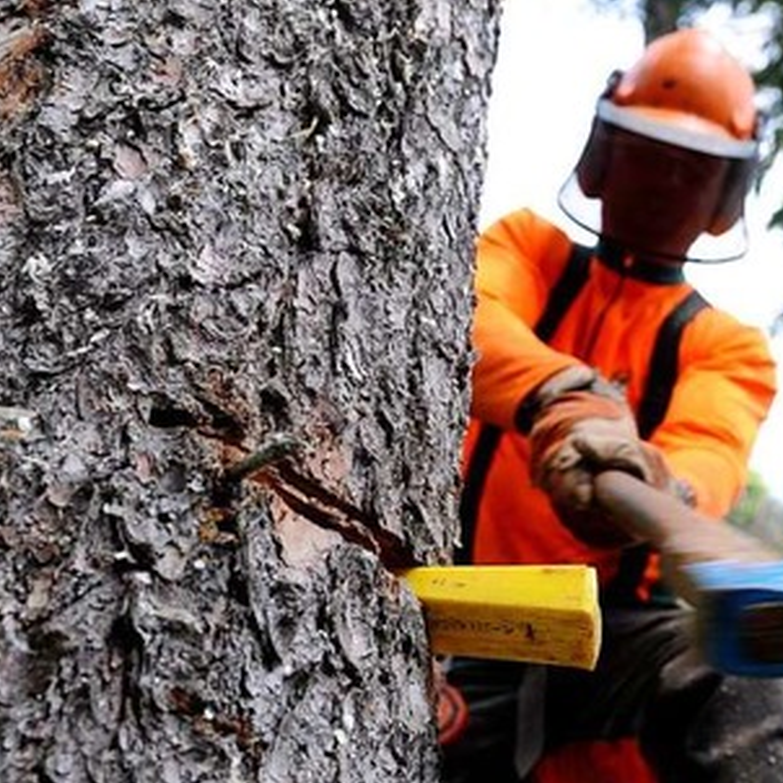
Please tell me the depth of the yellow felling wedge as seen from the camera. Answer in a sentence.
Its depth is about 0.98 metres.
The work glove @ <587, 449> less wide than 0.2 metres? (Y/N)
Y
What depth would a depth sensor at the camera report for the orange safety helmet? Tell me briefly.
About 1.87 metres from the camera.
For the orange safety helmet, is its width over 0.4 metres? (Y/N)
N
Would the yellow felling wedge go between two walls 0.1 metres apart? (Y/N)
Y
